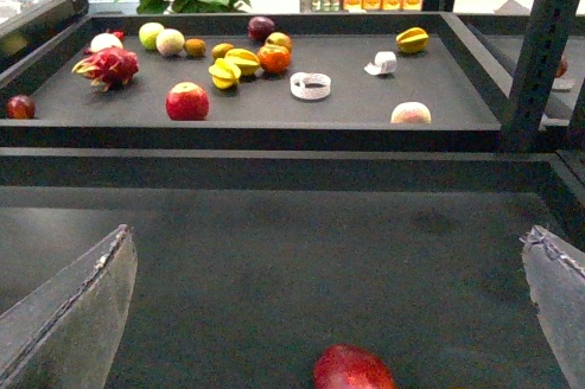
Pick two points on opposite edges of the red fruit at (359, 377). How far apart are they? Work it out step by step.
Physical size: about 8.2 cm
Opposite edges: (313, 377), (392, 377)
Size in the image = 392 - 313 = 79 px
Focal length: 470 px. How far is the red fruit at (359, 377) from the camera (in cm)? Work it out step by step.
Distance from the camera = focal length * physical size / size in the image = 470 * 8.2 / 79 = 48.8 cm
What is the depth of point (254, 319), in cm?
60.4
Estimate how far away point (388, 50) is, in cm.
137.7
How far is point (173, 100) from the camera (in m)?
1.016
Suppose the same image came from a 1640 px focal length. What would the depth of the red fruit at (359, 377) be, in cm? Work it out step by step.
Distance from the camera = focal length * physical size / size in the image = 1640 * 8.2 / 79 = 170.2 cm
